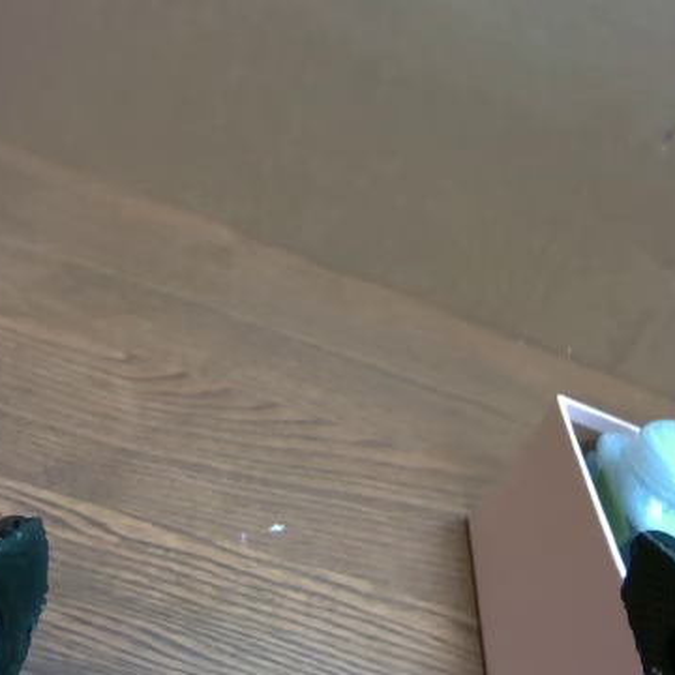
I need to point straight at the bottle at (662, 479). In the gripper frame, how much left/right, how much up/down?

Aligning the claw with the bottle at (662, 479) in the gripper's frame takes 14.9 centimetres right and 10.4 centimetres down.

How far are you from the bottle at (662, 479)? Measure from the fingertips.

The fingertips are 23.4 centimetres from the bottle at (662, 479).

